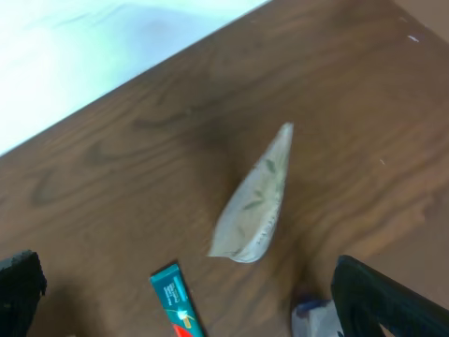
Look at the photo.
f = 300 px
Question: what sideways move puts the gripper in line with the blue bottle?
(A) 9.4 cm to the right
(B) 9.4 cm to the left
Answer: A

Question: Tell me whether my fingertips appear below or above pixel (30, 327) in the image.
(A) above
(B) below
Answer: A

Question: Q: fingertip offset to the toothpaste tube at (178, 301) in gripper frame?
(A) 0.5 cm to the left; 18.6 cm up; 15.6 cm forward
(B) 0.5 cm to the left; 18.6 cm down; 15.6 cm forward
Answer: B

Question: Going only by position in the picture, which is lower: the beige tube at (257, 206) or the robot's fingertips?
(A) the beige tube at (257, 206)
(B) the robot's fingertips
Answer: B

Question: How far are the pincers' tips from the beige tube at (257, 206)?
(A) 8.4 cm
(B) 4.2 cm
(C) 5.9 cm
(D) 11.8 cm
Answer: A

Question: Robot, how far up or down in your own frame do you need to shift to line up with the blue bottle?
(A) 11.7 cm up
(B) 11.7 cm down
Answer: B

